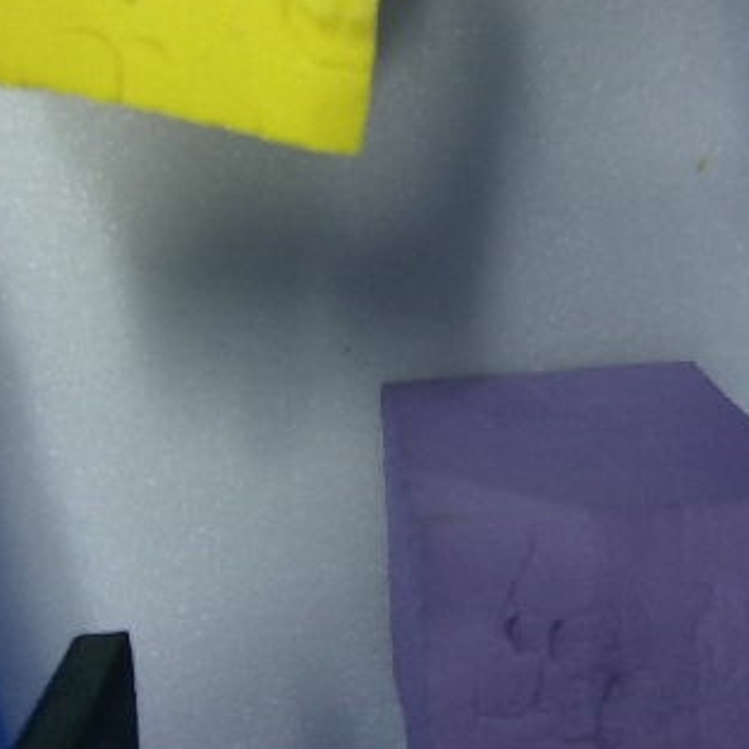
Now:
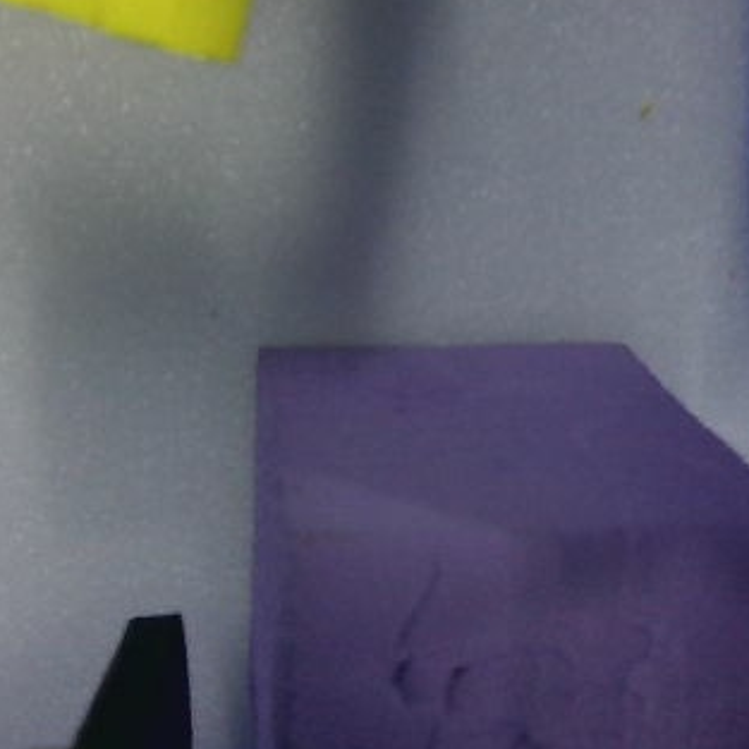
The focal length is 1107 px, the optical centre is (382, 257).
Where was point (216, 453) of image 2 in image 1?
[353, 467]
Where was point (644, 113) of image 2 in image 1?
[702, 166]
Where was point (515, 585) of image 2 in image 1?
[594, 549]
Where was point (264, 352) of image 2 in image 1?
[388, 386]
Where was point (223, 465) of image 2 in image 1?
[359, 477]
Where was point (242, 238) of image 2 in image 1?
[367, 286]
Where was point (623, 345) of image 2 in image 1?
[692, 363]
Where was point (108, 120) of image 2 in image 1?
[257, 196]
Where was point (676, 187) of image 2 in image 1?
[734, 227]
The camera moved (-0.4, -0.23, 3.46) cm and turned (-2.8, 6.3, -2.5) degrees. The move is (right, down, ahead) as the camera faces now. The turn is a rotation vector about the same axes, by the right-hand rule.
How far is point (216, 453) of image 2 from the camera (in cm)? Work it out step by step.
Match in image 1: (353, 467)
Lens distortion: small
Corrected for the turn = (353, 467) rotated by (2.8, -6.3, 2.5) degrees = (223, 409)
Disparity in y = 409 - 453 = -44 px
Pixels from centre = 409 - 257 = 152 px
Depth = (focal length * move down - pixels from centre * move ahead) / disparity = (1107 * (-0.23) - 152 * 3.46) / (-44) = (-254.61 - 525.92) / (-44) = -780.53 / (-44) = 17.7 cm
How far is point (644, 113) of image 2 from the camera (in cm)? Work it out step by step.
Match in image 1: (702, 166)
Lens distortion: small
Corrected for the turn = (702, 166) rotated by (2.8, -6.3, 2.5) degrees = (580, 125)
Disparity in x = 580 - 644 = -64 px
Pixels from centre = 580 - 382 = 198 px
Depth = (focal length * move right - pixels from centre * move ahead) / disparity = (1107 * (-0.4) - 198 * 3.46) / (-64) = (-442.8 - 685.08) / (-64) = -1127.88 / (-64) = 17.6 cm
